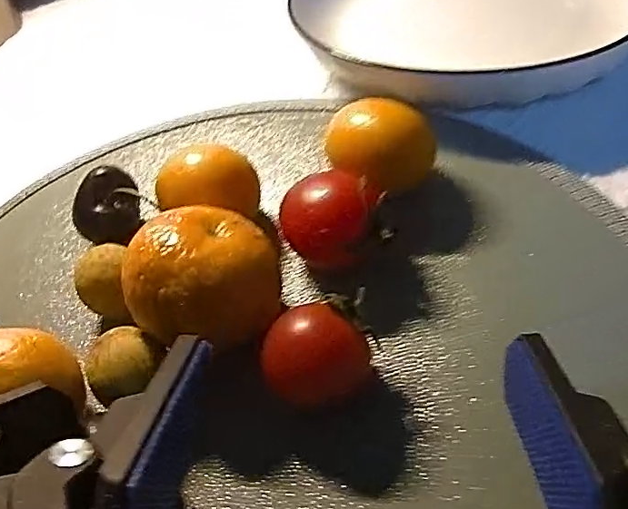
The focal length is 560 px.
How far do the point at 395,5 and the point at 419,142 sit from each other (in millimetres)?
139

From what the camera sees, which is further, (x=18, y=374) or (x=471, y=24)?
(x=471, y=24)

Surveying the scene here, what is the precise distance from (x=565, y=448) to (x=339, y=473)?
0.068m

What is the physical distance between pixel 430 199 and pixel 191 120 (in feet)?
0.402

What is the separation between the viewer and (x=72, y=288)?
197mm

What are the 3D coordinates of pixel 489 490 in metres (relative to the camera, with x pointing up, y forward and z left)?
(-0.058, 0.122, -0.041)

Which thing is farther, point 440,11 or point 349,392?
point 440,11

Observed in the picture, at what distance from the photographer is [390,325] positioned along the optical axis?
158mm

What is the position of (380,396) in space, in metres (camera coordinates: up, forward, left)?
(-0.038, 0.145, -0.017)

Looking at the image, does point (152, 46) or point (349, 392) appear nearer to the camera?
point (349, 392)

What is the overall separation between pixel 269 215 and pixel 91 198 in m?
0.066

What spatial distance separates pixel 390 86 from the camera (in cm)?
20.1

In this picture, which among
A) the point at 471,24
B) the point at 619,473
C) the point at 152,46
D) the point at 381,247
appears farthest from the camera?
the point at 152,46

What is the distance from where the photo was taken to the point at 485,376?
0.463 ft

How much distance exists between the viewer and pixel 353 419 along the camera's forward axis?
0.143 m

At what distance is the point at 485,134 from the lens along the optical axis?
198 mm

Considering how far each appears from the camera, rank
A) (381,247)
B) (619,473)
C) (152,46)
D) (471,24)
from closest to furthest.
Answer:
(619,473) → (381,247) → (471,24) → (152,46)

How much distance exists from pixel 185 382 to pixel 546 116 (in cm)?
16.7

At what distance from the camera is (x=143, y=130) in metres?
0.252

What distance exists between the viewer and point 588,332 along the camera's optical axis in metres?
0.140

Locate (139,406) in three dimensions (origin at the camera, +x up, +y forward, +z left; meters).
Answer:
(-0.029, 0.098, 0.032)

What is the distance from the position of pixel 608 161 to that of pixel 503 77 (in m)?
0.050

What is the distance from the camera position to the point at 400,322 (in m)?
0.158
